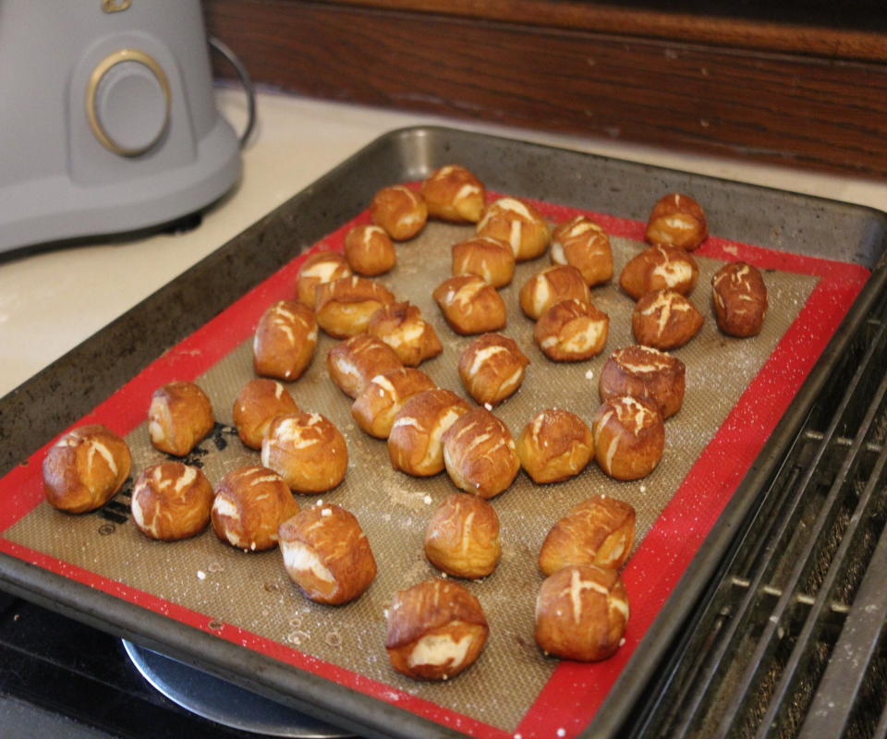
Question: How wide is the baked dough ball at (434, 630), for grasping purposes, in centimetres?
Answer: 3.9cm

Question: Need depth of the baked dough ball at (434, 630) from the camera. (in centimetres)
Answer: 60.3cm

